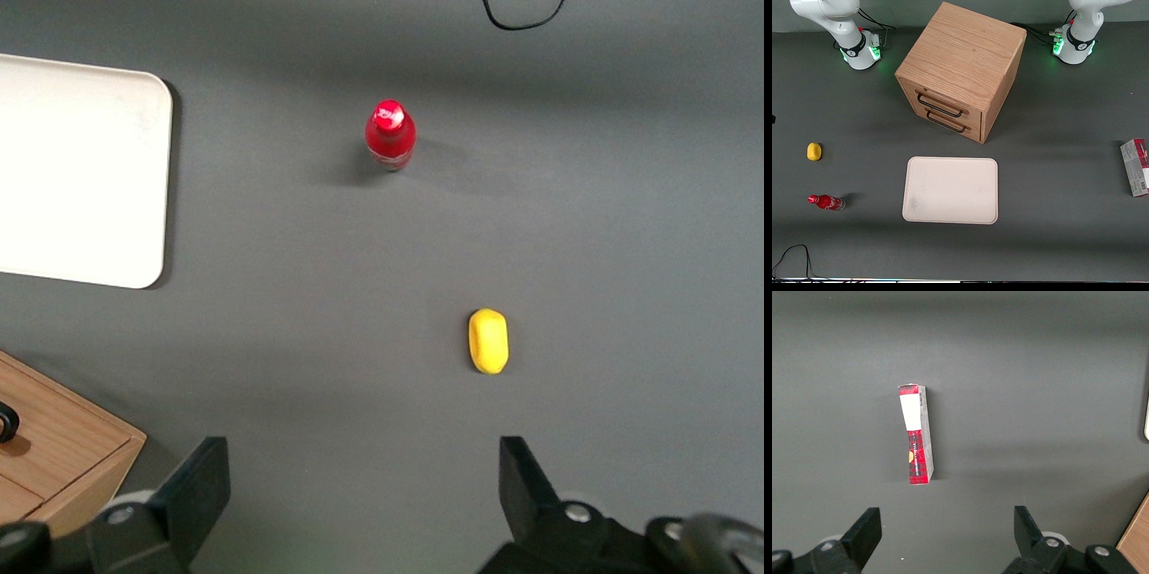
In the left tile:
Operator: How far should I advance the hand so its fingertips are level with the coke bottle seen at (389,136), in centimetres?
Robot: 27.2 centimetres forward.
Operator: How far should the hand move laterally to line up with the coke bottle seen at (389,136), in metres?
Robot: Looks like 0.010 metres to the right.
